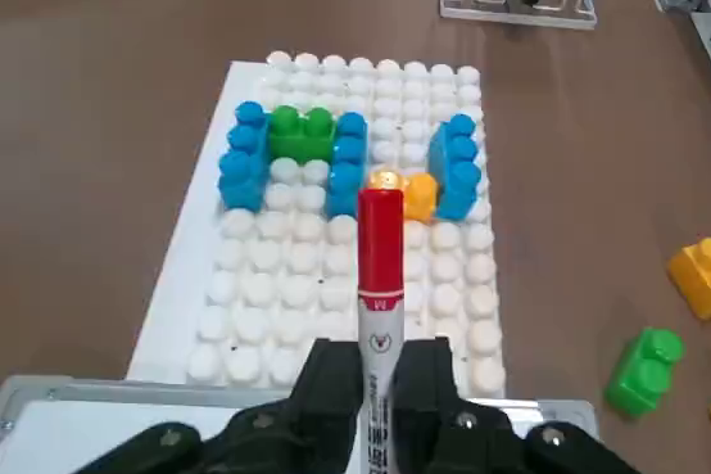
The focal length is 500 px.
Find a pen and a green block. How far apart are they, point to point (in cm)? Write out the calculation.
Pen: at (379, 208), depth ≈ 12.8 cm
Green block: at (642, 379), depth ≈ 38.3 cm
Offset across the image ≈ 22.9 cm
Depth offset = 38.3 - 12.8 = 25.5 cm
Straight-line distance = sqrt(offset across the image^2 + depth offset^2) = sqrt(22.9^2 + 25.5^2) = 34.3 cm
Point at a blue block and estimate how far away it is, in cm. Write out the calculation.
Location: (453, 152)
Edge pixels: (448, 122), (461, 220)
Size in pixels = sqrt((461 - 448)^2 + (220 - 122)^2) = 99 px
Physical size ≈ 9.5 cm
Distance = focal length * physical size / size in pixels = 500 * 9.5 / 99 = 48.0 cm
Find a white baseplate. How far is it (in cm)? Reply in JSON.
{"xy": [274, 287], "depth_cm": 41.7}
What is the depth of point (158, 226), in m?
0.469
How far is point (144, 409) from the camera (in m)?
0.362
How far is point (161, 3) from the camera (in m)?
0.656
